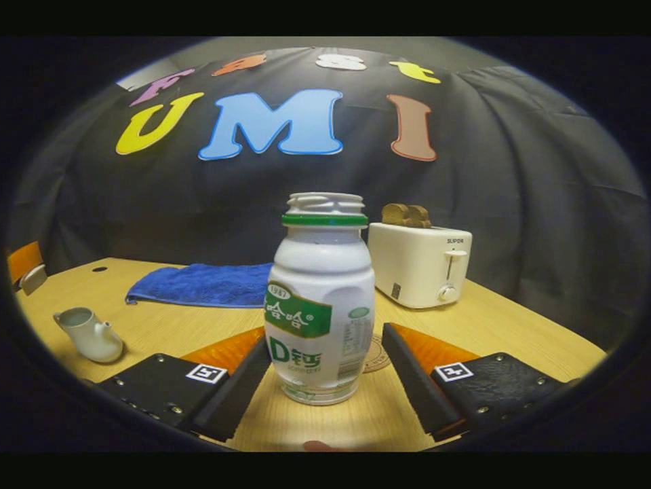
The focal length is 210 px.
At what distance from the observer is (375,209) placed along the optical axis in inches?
18.79

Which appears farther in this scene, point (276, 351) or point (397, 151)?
point (397, 151)

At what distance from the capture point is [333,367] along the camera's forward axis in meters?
0.105

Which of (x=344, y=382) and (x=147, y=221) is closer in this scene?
(x=344, y=382)

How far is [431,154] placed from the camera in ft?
1.471

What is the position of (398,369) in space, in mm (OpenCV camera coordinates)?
(48, 88, 100)

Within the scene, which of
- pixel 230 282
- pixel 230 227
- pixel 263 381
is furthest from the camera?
pixel 230 227

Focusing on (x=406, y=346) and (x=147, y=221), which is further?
(x=147, y=221)

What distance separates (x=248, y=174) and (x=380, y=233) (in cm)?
32.7

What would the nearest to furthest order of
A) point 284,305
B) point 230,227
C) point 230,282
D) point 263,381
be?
1. point 284,305
2. point 263,381
3. point 230,282
4. point 230,227

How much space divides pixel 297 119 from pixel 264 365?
0.525 m

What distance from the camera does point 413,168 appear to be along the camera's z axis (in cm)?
45.7

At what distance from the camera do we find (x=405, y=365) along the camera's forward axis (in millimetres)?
90

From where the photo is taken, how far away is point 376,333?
24.1 centimetres

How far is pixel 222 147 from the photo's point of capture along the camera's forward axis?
397 mm

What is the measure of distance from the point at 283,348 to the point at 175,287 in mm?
298

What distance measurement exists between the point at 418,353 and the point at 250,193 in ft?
1.515

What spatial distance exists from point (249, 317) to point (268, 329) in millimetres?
188

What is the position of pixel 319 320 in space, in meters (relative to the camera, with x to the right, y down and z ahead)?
(-0.003, 0.041, 0.092)

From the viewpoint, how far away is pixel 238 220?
452 millimetres

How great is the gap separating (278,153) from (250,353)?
0.454 m

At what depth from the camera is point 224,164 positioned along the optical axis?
411mm

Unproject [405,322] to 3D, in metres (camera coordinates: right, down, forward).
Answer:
(0.122, 0.129, 0.267)
